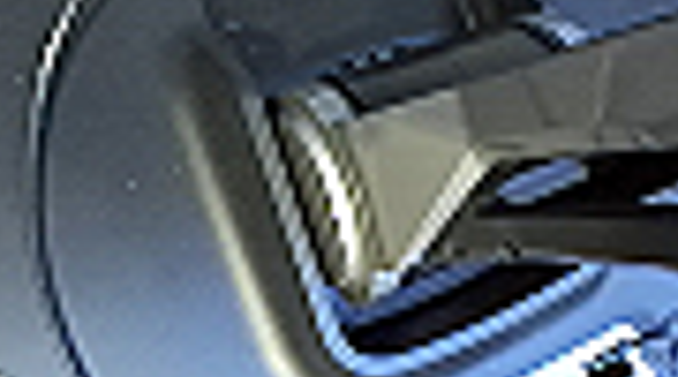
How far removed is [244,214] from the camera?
0.383 metres

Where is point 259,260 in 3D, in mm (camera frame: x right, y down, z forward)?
(-44, 41, 384)

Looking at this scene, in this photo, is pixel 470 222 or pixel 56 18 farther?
pixel 56 18

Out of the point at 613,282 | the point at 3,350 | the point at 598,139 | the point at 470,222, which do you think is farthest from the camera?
the point at 613,282

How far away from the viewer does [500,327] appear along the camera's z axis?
415 mm

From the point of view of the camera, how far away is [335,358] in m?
0.380

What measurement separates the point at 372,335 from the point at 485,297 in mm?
79

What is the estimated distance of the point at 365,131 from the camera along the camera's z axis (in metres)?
0.307

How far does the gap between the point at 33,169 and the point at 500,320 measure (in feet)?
0.929

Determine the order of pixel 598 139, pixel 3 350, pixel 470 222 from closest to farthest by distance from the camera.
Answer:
pixel 598 139
pixel 470 222
pixel 3 350

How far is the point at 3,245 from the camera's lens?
36.1cm

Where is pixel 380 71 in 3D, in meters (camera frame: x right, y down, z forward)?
(0.022, -0.062, 0.359)

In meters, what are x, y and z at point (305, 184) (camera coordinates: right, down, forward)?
(-0.017, -0.002, 0.359)

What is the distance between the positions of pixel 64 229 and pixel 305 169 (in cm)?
13.5

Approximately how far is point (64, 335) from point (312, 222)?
0.474 ft

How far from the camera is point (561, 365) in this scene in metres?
0.449

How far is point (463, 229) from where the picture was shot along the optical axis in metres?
0.289

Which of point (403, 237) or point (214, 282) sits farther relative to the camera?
point (214, 282)

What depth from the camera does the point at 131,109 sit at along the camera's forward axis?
0.388 m

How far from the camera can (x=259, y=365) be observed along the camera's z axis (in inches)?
15.17

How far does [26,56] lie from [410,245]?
0.235 m

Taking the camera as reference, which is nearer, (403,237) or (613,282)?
(403,237)

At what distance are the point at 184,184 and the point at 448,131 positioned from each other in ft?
0.597
